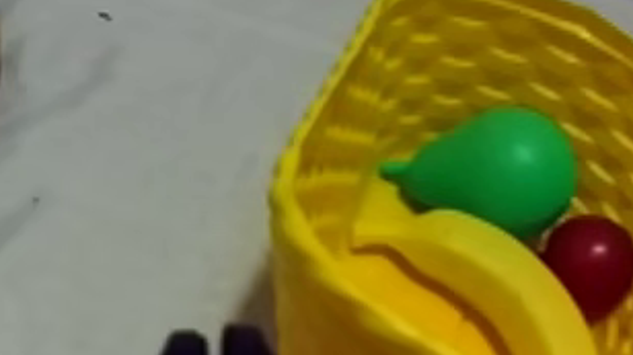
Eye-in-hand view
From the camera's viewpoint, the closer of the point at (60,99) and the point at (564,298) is the point at (564,298).
